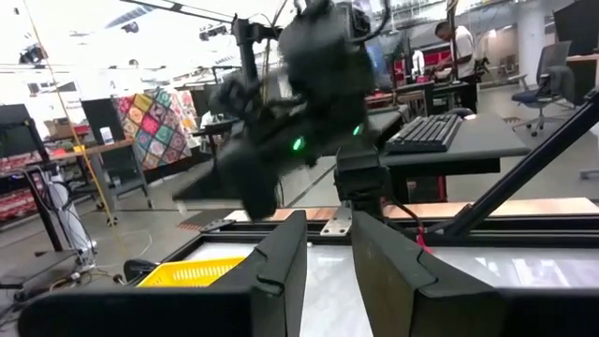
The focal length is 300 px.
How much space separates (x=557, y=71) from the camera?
329.6 centimetres

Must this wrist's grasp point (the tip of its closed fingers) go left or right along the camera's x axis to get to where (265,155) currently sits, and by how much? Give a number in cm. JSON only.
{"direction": "left", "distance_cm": 4.4}

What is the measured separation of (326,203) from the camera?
9.978ft

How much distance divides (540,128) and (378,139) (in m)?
3.697

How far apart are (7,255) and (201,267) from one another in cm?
400.3

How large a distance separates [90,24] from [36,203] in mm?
2831

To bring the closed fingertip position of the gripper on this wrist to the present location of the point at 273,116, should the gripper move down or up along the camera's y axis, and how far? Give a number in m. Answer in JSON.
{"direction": "up", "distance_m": 0.070}

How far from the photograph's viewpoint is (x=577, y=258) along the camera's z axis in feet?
1.243

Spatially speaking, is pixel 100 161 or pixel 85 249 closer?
pixel 85 249

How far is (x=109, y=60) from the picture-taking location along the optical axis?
444.6 cm

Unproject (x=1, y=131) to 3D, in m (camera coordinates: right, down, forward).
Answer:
(-2.337, -0.308, 2.334)

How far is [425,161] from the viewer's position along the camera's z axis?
0.739 meters

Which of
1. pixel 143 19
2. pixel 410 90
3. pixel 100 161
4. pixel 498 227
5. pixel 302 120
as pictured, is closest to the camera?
pixel 302 120

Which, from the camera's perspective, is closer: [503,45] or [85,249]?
[85,249]

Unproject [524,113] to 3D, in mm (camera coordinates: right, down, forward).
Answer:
(2833, -732, 3820)

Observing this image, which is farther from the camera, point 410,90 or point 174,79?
point 174,79

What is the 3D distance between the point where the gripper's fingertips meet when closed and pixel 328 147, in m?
0.193

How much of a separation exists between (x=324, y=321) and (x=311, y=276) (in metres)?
0.098

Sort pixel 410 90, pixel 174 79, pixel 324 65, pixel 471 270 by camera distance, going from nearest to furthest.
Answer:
1. pixel 324 65
2. pixel 471 270
3. pixel 410 90
4. pixel 174 79

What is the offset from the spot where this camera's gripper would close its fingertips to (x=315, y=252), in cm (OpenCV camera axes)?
(1.4, 12.2, 41.8)

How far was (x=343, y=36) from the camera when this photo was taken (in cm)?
24.6

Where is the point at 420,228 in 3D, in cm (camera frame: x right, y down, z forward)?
(19.3, 9.4, 49.2)

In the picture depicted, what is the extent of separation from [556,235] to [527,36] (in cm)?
462.7

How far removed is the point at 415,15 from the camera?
4.161m

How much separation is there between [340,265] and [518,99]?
14.727ft

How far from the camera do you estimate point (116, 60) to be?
4.513 metres

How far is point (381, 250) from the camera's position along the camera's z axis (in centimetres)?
7.7
